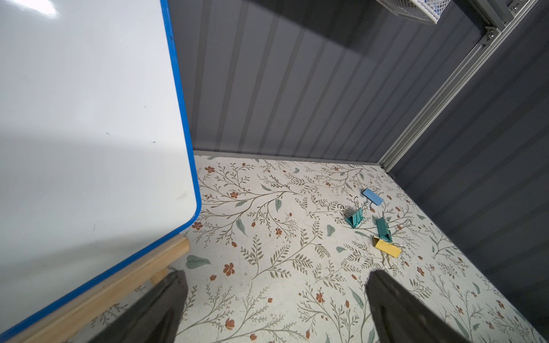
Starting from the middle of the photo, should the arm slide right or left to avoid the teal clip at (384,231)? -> left
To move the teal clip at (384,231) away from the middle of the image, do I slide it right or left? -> right
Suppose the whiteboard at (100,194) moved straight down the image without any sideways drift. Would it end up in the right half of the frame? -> no
